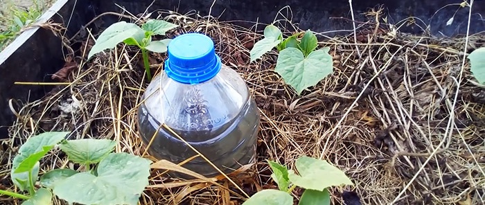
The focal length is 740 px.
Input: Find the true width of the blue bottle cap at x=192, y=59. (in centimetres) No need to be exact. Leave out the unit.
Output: 4
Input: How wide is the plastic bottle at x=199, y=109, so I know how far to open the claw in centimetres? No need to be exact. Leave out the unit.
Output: 10
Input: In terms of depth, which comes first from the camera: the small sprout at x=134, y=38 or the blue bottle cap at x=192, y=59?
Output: blue bottle cap
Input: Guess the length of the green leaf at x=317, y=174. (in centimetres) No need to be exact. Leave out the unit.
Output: 5
